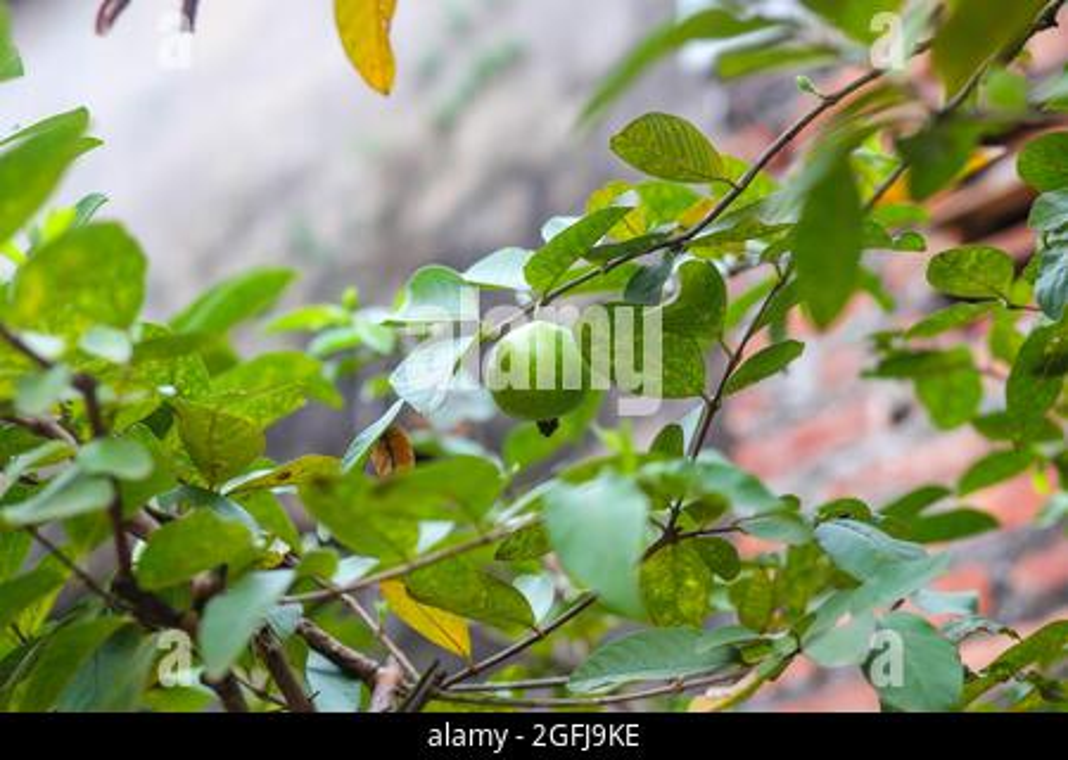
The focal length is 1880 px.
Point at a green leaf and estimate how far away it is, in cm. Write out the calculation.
Position in the image: (668, 46)
Opposite edges: (582, 112), (767, 20)
Size in the image = √((767 - 582)² + (112 - 20)²) = 207 px
Real size ≈ 8.7 cm
Depth = focal length × real size / size in the image = 1880 × 8.7 / 207 = 79.0 cm
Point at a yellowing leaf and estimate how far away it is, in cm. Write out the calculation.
Position in the image: (428, 618)
Opposite edges: (383, 587), (468, 649)
Size in the image = √((468 - 383)² + (649 - 587)²) = 105 px
Real size ≈ 5.8 cm
Depth = focal length × real size / size in the image = 1880 × 5.8 / 105 = 103.8 cm
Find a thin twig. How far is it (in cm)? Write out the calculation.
Position in the image: (585, 699)
Opposite edges: (440, 699), (736, 675)
Size in the image = √((736 - 440)² + (699 - 675)²) = 297 px
Real size ≈ 14.9 cm
Depth = focal length × real size / size in the image = 1880 × 14.9 / 297 = 94.3 cm
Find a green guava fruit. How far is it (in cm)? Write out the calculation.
Position in the image: (537, 374)
Opposite edges: (487, 385), (582, 362)
Size in the image = √((582 - 487)² + (385 - 362)²) = 98 px
Real size ≈ 5.0 cm
Depth = focal length × real size / size in the image = 1880 × 5.0 / 98 = 95.9 cm
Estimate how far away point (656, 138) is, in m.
1.00
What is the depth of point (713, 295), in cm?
99.8
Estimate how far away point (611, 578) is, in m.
0.72
